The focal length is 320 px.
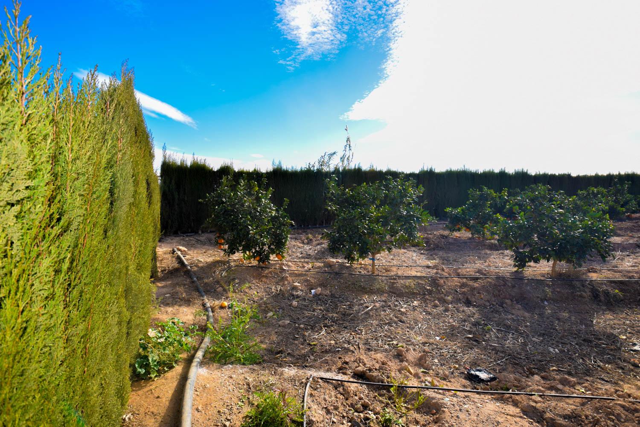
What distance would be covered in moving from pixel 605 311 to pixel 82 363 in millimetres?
7099

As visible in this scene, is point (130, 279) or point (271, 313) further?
point (271, 313)

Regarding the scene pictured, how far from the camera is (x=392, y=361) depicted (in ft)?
11.8

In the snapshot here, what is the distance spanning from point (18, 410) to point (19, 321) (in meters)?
0.35

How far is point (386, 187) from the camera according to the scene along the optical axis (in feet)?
22.9

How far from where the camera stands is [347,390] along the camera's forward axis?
2.96 m

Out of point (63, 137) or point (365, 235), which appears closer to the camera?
point (63, 137)

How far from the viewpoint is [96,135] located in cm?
199

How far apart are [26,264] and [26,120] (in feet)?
2.15

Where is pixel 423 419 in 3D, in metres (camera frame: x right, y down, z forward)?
(0.87, 1.75, 2.67)

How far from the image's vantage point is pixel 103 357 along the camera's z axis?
198cm

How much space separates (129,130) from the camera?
380 centimetres

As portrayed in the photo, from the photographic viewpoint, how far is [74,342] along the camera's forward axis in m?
1.59

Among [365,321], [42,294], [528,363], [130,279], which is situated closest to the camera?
[42,294]

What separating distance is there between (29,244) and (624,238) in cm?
1586

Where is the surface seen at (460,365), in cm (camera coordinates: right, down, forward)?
(164, 177, 369)

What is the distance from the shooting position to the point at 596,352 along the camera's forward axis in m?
4.09

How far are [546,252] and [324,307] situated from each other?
4387 millimetres

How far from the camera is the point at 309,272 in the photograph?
20.9 ft

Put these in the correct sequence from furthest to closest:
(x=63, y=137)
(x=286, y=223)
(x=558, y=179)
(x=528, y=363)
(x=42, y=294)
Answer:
(x=558, y=179) → (x=286, y=223) → (x=528, y=363) → (x=63, y=137) → (x=42, y=294)

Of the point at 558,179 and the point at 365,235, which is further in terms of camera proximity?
the point at 558,179

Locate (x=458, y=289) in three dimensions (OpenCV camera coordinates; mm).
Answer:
(2549, 1402, 5812)

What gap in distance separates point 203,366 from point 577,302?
6.17 m
